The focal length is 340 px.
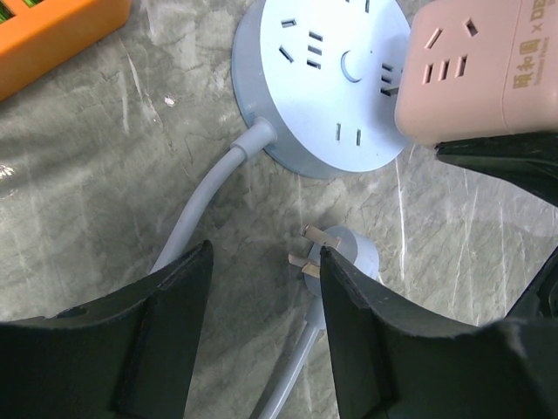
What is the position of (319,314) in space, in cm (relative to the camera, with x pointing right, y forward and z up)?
(2.0, 16.7, -5.0)

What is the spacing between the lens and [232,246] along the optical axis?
0.161 metres

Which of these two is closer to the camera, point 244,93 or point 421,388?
point 421,388

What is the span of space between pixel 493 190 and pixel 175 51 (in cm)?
26.3

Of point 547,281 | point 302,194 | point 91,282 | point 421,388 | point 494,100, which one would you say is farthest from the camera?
point 547,281

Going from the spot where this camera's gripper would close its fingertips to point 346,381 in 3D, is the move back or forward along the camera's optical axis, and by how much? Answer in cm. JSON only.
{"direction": "back", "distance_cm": 5.6}

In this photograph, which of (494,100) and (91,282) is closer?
(494,100)

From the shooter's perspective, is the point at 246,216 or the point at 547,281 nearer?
the point at 246,216

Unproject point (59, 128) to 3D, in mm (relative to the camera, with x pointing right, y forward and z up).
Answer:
(-81, 125, 31)

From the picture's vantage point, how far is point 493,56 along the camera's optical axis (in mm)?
112

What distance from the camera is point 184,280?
0.109 m

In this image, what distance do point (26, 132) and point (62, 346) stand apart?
10.3cm

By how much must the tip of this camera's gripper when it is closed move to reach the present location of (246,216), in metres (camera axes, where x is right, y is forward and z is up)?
(-0.009, 0.015, 0.016)

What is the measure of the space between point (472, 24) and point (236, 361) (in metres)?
0.170

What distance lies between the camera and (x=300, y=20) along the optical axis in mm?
146

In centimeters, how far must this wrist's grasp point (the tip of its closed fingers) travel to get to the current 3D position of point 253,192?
3.2

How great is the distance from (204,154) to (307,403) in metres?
0.142

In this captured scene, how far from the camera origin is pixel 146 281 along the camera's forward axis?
0.325 feet

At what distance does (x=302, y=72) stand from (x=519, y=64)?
3.08 inches

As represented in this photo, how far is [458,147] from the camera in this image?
0.441 ft

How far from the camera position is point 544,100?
3.96 inches

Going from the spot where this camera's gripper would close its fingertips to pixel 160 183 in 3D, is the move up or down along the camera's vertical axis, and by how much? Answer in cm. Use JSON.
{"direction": "up", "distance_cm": 2.9}

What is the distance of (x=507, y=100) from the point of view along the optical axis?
10.7 centimetres

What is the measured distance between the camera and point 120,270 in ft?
0.445

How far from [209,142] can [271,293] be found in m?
0.079

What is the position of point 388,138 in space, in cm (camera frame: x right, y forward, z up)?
(5.6, 17.2, 3.7)

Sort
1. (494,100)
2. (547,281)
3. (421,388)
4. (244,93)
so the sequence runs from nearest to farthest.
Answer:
(421,388), (494,100), (244,93), (547,281)
